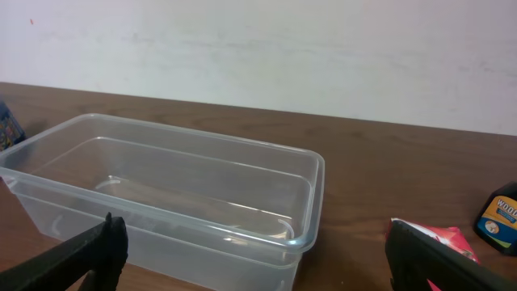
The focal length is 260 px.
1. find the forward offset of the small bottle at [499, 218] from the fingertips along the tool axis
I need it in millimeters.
159 millimeters
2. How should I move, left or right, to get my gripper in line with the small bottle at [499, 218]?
right
